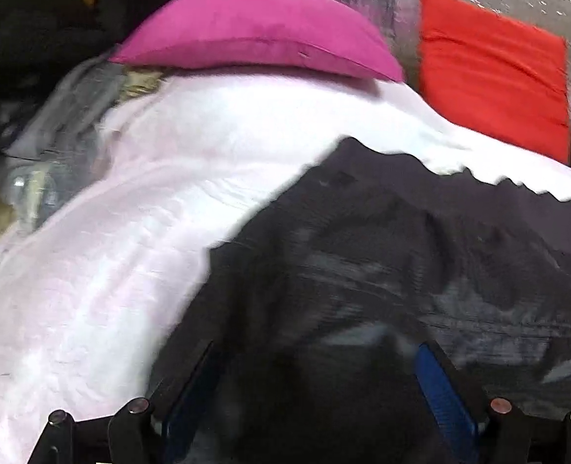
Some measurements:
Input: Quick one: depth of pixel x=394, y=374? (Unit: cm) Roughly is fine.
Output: 13 cm
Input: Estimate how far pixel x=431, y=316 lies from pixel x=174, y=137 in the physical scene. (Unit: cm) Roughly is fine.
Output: 40 cm
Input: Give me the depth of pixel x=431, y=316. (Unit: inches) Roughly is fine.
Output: 6 in
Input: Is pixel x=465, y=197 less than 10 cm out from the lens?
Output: no
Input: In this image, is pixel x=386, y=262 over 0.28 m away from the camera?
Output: no
